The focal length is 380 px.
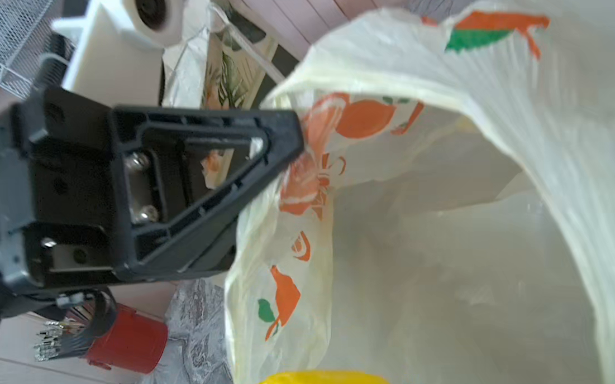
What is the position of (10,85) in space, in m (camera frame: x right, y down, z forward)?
(-0.447, -0.146, 0.603)

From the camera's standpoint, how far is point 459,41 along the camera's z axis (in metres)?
0.114

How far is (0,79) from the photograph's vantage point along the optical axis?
0.598m

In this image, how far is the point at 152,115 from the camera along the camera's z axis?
0.156 m

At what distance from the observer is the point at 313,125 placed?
0.146 meters

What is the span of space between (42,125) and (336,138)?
106 mm

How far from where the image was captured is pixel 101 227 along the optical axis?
0.487ft

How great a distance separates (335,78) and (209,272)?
3.95 inches

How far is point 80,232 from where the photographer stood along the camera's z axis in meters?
0.149

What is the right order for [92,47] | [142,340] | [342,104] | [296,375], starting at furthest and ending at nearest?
1. [142,340]
2. [92,47]
3. [342,104]
4. [296,375]

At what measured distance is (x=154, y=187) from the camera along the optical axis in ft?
0.514

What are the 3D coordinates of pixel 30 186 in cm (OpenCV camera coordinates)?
(-9.6, -0.1, 13.5)

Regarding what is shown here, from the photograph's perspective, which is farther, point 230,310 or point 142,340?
point 142,340

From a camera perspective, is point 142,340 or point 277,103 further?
point 142,340

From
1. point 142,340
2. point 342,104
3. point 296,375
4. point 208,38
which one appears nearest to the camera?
point 296,375

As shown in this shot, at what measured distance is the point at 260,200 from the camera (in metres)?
0.147

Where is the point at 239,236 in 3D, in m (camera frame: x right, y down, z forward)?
(-0.026, 0.017, 0.144)

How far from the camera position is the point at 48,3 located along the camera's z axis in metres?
0.623

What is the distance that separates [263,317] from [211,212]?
47mm

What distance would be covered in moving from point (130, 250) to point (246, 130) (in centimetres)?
6.1

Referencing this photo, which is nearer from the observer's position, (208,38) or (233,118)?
(233,118)

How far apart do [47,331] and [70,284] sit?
614 mm
